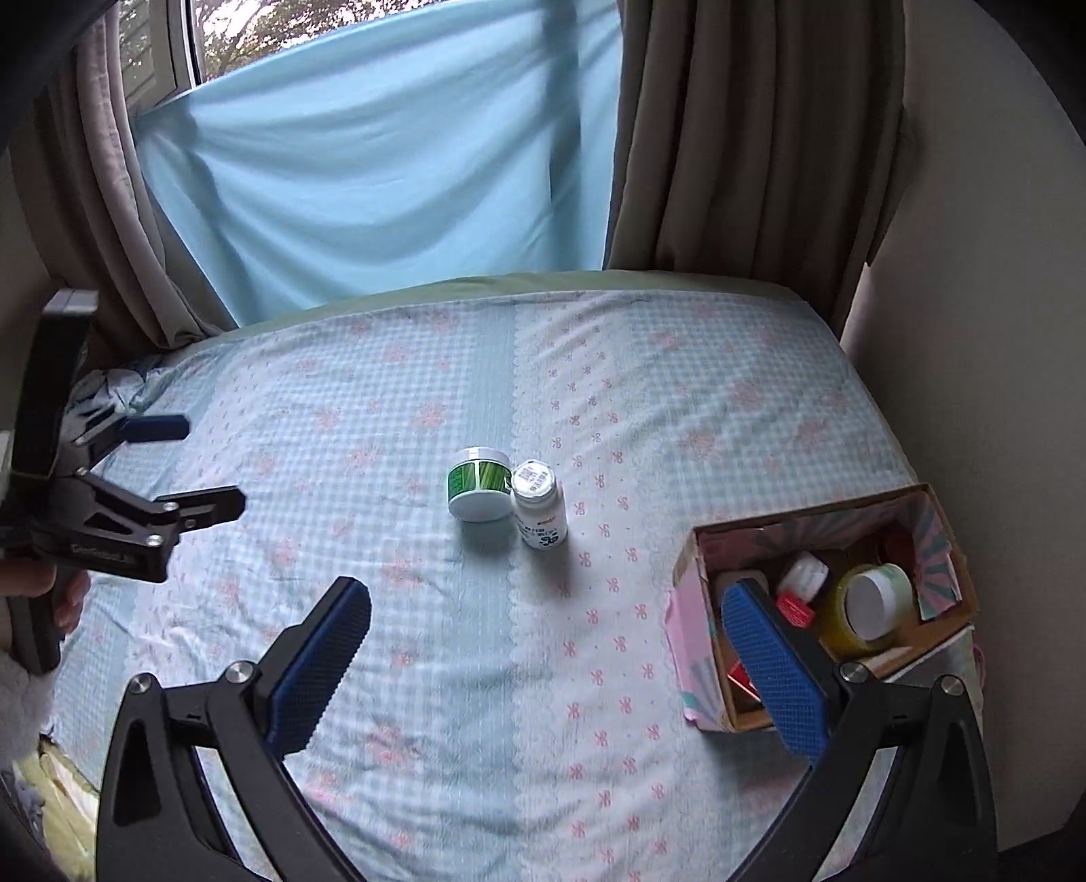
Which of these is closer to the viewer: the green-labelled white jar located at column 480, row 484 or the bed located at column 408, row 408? the green-labelled white jar
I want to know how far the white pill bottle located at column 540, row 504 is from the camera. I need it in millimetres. around 361 millimetres
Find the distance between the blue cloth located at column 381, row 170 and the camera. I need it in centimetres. around 71.7 centimetres
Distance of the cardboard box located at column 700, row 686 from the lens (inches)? around 11.6 inches
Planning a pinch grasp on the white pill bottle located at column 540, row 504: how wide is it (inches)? around 1.8 inches
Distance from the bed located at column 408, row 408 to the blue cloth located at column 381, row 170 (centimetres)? around 63.4 centimetres
